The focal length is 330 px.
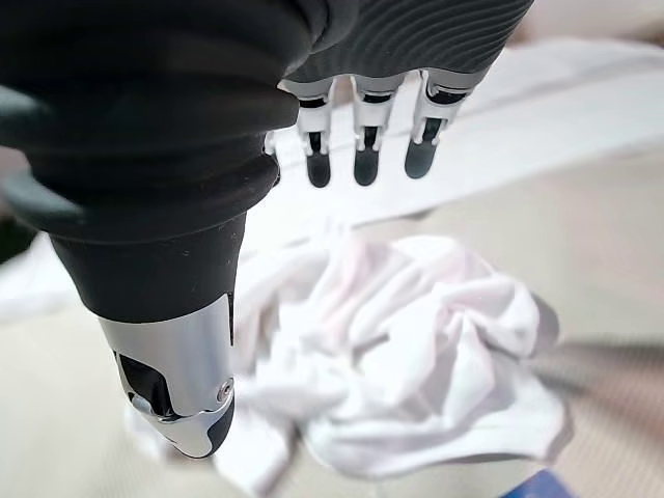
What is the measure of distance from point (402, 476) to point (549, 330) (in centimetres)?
12.2

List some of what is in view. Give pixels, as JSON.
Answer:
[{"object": "crumpled white garment", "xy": [405, 352]}]

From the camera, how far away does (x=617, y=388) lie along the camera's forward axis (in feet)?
0.524

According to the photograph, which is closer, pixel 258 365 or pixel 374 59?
pixel 374 59

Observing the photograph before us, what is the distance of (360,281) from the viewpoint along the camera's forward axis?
0.236 m

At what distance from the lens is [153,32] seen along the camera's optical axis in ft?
0.142

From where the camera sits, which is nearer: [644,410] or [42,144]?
[42,144]

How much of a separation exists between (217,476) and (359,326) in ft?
0.393

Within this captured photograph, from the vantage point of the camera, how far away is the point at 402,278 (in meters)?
0.229

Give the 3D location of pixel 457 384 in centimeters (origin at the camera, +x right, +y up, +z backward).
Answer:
(7.8, -6.7, -18.3)

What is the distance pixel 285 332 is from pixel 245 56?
0.192 meters

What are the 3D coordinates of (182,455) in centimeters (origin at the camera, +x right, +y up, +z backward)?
(-8.3, -11.8, -20.1)

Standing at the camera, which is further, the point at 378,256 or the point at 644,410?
the point at 378,256

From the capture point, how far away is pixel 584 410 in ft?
0.517

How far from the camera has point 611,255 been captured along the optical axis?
22.9 cm

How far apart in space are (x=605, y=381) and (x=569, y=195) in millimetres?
207

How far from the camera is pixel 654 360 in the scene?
164mm

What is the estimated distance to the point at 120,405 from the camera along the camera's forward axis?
252 millimetres
